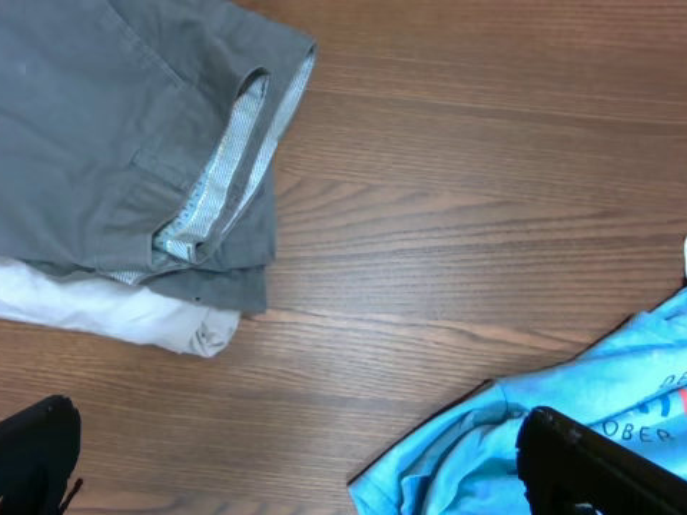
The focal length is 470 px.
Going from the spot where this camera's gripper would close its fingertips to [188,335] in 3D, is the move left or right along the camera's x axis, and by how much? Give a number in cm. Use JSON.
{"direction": "left", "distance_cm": 11.1}

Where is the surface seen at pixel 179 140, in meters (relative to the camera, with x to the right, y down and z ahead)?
(-0.124, -0.088, 0.341)

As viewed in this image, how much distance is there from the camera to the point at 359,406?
0.40 meters

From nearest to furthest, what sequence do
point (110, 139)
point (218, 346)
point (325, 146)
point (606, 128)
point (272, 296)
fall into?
point (110, 139), point (218, 346), point (272, 296), point (325, 146), point (606, 128)

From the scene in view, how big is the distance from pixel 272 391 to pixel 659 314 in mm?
358

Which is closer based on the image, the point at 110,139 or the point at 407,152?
the point at 110,139

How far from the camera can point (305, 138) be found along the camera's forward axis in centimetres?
43.7

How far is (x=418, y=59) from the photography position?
1.539 feet

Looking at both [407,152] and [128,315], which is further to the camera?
[407,152]

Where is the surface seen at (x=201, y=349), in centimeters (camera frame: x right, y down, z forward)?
(-11.4, 7.4, 36.3)

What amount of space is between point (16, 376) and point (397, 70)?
0.44 metres

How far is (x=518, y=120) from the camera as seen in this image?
0.47 meters

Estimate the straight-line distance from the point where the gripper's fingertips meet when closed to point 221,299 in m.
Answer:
0.27

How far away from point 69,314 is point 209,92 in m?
0.20

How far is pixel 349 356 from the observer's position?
16.04 inches

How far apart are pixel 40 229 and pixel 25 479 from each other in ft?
0.88

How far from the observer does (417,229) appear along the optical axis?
437 mm

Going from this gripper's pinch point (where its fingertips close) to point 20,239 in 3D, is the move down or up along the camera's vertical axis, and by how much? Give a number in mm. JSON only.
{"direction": "up", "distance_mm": 46}

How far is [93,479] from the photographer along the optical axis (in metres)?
0.36

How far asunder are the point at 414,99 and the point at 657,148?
0.814 feet

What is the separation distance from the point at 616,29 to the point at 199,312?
1.664 ft

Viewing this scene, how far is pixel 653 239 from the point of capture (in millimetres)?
469

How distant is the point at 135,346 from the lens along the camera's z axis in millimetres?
382

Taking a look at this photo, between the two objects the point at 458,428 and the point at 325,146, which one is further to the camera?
the point at 325,146

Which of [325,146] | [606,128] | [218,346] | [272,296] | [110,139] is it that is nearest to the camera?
[110,139]

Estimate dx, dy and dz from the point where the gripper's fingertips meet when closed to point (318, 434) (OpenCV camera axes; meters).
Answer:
(-0.012, 0.116, 0.298)

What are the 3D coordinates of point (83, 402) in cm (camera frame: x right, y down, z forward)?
(-21.7, 12.2, 36.9)
